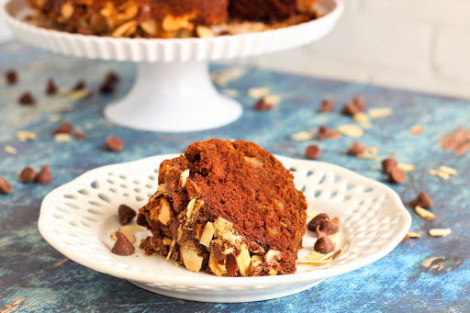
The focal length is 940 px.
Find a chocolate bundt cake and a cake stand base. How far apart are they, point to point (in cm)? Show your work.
Chocolate bundt cake: at (225, 211), depth: about 49.5 cm
Cake stand base: at (173, 100), depth: about 77.7 cm
Difference in the image plane: about 8.8 cm
Depth difference = 77.7 - 49.5 = 28.2 cm
Distance = sqrt(difference in the image plane^2 + depth difference^2) = sqrt(8.8^2 + 28.2^2) = 29.5 cm
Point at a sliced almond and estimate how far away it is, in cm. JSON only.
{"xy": [243, 261], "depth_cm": 48.4}
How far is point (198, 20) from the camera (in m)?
0.701
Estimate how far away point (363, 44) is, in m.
0.946
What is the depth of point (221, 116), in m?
0.782
